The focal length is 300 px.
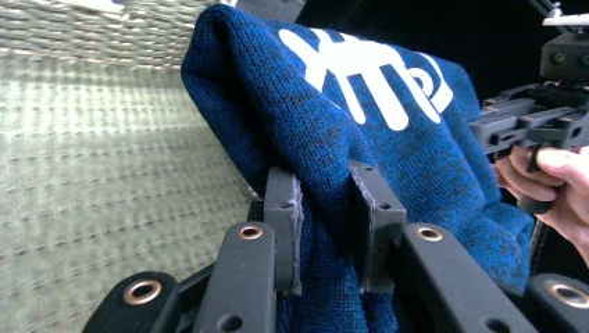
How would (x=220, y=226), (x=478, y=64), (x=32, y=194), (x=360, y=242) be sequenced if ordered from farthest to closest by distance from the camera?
(x=478, y=64) → (x=220, y=226) → (x=32, y=194) → (x=360, y=242)

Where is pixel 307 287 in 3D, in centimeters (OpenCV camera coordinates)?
(0.4, 3.7, 9.1)

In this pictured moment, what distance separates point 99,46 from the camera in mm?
308

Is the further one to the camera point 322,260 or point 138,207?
point 138,207

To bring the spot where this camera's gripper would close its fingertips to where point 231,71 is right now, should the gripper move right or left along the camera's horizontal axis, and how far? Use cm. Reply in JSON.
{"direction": "left", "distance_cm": 3.0}

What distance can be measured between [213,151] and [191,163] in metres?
0.03

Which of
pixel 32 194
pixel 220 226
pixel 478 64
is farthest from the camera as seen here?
pixel 478 64

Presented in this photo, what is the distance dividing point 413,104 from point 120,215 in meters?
0.24

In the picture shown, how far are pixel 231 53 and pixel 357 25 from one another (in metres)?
1.86

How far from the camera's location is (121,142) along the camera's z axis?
29.1 centimetres

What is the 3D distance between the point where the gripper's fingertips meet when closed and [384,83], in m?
0.06

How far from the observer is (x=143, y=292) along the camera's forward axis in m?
0.06

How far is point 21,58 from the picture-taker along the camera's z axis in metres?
0.28

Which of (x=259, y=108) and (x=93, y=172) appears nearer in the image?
(x=259, y=108)

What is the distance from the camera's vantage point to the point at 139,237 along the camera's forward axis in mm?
254

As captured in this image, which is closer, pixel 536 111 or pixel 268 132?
pixel 268 132

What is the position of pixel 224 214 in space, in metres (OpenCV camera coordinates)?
(-0.072, 0.049, 0.310)

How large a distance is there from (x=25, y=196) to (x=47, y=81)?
12.2 centimetres

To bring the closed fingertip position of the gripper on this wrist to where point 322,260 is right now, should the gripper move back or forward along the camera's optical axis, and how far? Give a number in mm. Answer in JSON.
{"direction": "back", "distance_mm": 21}

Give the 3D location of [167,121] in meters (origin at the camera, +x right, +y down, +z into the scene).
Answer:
(-0.141, -0.050, 0.334)

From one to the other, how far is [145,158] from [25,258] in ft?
0.40

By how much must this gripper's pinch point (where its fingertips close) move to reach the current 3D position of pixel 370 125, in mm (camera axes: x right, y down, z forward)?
(24, -26, 19)

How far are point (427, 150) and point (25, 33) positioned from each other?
347 millimetres

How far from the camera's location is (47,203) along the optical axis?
0.23 m

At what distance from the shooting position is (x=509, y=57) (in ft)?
4.04

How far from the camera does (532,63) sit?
1175mm

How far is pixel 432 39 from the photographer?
1.45 metres
